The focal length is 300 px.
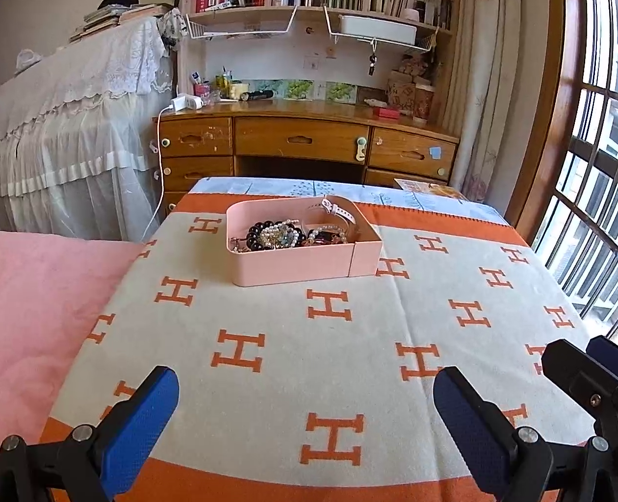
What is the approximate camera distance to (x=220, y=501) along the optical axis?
148mm

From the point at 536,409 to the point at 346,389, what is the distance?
206 millimetres

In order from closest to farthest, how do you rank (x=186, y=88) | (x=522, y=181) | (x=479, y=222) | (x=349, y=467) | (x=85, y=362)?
(x=349, y=467)
(x=85, y=362)
(x=479, y=222)
(x=522, y=181)
(x=186, y=88)

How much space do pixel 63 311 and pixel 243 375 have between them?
0.457m

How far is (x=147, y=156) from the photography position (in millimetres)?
1132

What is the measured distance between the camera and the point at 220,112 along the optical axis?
3.270 feet

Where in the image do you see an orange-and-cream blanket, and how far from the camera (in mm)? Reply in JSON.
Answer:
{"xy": [333, 342], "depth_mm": 278}

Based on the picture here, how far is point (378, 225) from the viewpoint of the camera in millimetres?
475

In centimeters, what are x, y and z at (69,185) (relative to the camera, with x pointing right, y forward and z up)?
(-108.4, 104.0, 33.9)

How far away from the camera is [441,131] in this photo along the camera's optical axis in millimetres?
1032

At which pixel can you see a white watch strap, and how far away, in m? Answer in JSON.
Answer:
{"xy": [341, 212], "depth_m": 0.389}

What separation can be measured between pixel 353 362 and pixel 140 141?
1256mm

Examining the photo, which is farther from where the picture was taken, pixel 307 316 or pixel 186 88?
pixel 186 88

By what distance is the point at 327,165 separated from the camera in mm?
1199

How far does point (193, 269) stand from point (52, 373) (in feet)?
1.052

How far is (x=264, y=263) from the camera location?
0.322m

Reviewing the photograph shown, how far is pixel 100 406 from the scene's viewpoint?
0.631 feet

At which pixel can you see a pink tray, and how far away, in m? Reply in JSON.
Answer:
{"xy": [299, 264], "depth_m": 0.334}

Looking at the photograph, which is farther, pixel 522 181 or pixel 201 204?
pixel 522 181

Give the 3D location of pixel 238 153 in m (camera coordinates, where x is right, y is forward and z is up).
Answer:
(-0.266, 1.091, 0.376)
